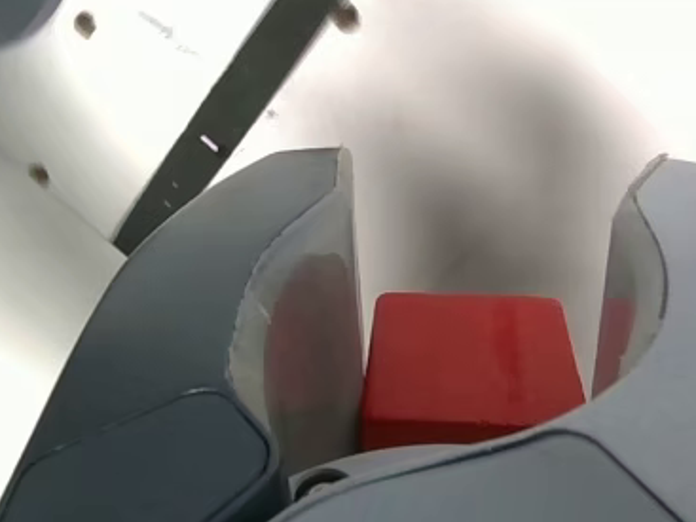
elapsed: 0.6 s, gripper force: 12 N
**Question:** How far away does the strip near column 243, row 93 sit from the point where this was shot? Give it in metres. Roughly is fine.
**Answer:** 0.27

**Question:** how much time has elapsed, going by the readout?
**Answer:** the elapsed time is 0.6 s.

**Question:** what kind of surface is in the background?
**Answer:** a pale, whitish surface with a few dark spots

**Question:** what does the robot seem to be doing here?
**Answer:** grasping or placing a block

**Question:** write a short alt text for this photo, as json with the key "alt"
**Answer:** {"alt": "a red block between two grey gripper fingers, with a black strip on a pale surface behind"}

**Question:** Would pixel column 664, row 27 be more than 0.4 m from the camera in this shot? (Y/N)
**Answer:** N

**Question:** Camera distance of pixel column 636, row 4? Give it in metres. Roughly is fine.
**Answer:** 0.22

